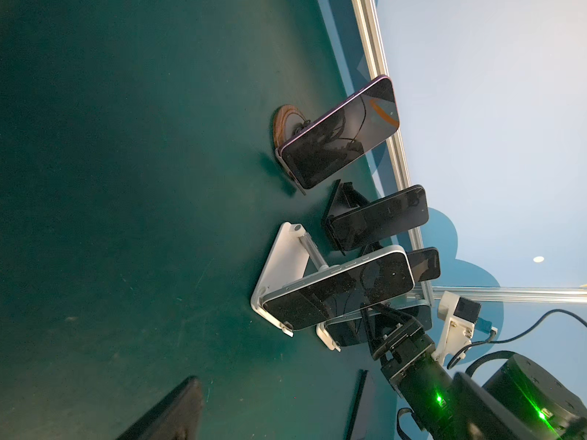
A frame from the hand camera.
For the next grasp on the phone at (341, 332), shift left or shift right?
right

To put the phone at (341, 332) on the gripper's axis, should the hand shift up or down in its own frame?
down

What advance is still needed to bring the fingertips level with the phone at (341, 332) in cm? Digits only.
20.0

